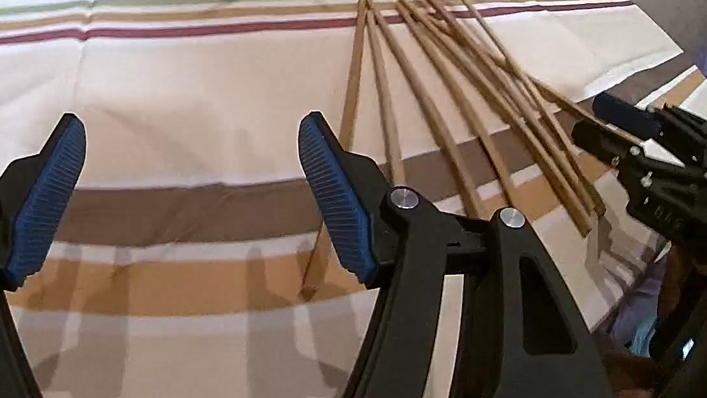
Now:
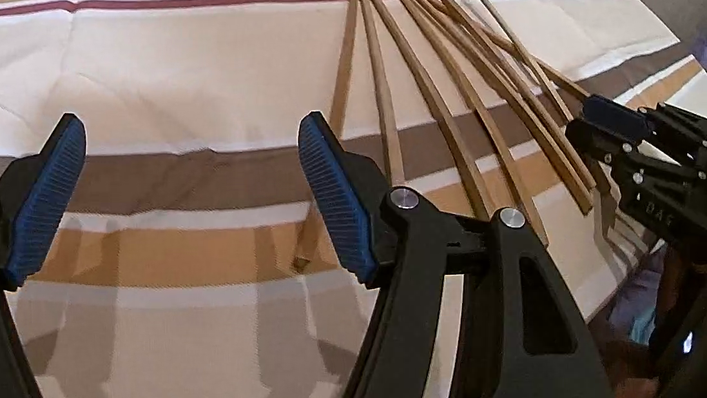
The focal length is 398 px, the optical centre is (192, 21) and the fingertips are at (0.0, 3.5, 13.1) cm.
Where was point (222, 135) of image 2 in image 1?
[232, 167]
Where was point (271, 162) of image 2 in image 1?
[281, 195]
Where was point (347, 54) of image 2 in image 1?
[354, 82]
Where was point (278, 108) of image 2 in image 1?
[286, 138]
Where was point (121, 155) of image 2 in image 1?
[133, 189]
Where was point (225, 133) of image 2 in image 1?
[235, 166]
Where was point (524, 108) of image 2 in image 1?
[527, 132]
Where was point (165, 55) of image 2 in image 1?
[175, 85]
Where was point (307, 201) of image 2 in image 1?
[315, 229]
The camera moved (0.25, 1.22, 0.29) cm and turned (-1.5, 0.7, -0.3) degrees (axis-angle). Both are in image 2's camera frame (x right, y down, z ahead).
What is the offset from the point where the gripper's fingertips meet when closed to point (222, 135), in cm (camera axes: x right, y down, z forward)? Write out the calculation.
Match in image 1: (232, 167)
Lens distortion: too large to triangulate
Depth ≈ 17.9 cm
Right of the camera ≈ 1.4 cm
Down from the camera ≈ 5.3 cm
From the fingertips = (right, down, depth) - fingertips = (1.4, 5.3, 17.9) - (0.0, 3.5, 13.1) = (1.4, 1.8, 4.8) cm
Between the fingers? no
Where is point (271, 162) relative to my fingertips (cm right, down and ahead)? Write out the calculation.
Match in image 1: (281, 195)
Lens distortion: too large to triangulate
Depth ≈ 16.6 cm
Right of the camera ≈ 3.5 cm
Down from the camera ≈ 6.3 cm
From the fingertips = (right, down, depth) - fingertips = (3.5, 6.3, 16.6) - (0.0, 3.5, 13.1) = (3.5, 2.8, 3.5) cm
Between the fingers? no
